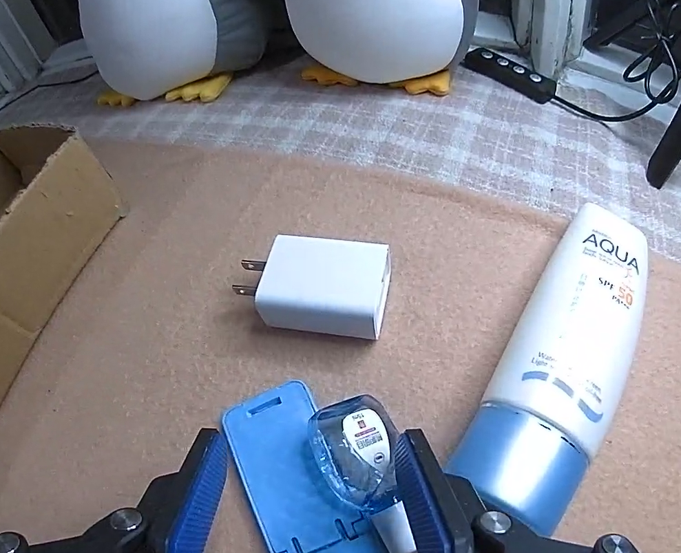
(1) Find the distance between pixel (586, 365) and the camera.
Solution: 12.0cm
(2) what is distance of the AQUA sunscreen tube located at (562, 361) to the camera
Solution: 12.3cm
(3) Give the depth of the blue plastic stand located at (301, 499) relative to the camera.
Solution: 13.1cm
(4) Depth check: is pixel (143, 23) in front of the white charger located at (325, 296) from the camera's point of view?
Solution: Nope
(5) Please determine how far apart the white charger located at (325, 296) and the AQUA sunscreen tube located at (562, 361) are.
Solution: 8.7cm
